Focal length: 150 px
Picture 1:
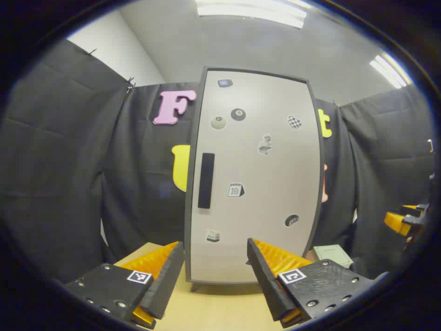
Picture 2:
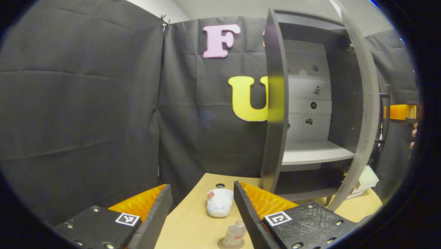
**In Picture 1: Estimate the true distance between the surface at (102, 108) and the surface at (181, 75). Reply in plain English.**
About 81.0 inches.

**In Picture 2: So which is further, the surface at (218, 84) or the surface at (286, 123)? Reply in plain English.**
The surface at (218, 84) is the farther one.

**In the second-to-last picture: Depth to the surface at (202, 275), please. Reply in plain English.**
Depth: 15.0 inches.

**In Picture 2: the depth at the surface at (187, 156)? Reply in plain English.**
About 40.0 inches.

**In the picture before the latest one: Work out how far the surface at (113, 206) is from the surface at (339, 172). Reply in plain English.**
63.2 inches or so.

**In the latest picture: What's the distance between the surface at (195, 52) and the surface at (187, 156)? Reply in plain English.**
Roughly 34.2 inches.

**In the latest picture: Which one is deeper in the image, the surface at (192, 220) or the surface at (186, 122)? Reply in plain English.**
The surface at (186, 122) is the farther one.

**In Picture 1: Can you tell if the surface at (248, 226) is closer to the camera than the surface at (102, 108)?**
Yes.

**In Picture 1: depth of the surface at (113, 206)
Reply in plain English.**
Around 31.0 inches.

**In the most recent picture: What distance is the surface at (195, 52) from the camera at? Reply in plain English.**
Its depth is about 37.0 inches.

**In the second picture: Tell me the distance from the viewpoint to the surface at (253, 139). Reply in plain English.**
37.1 inches.

